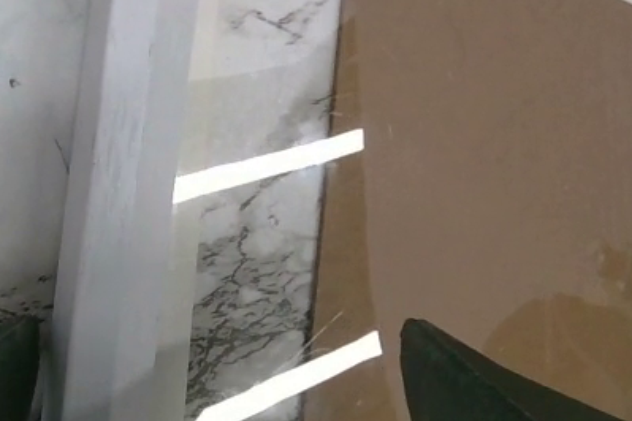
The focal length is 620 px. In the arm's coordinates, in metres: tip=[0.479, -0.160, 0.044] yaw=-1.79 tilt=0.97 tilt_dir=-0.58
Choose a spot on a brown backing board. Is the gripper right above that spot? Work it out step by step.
Brown backing board: pixel (520, 208)
Going straight down, the gripper lands at: (179, 323)
Gap right in the picture ≈ 0.133 m
Gap up in the picture ≈ 0.037 m
Picture right, in the arm's axes = (cos(yaw), sin(yaw)) = (cos(-1.79), sin(-1.79)) = (-0.217, -0.976)
Picture up, in the arm's axes = (-sin(yaw), cos(yaw)) = (0.976, -0.217)
Move = gap right × picture right + gap up × picture up = 0.133 × (-0.217, -0.976) + 0.037 × (0.976, -0.217) = (0.007, -0.138) m
New position = tip + move = (0.479, -0.160) + (0.007, -0.138) = (0.486, -0.298) m
Length of the move = √(0.007² + (-0.138)²) = 0.138 m
Lined up (within 0.02 m)? 0.138 ≥ 0.02, so no
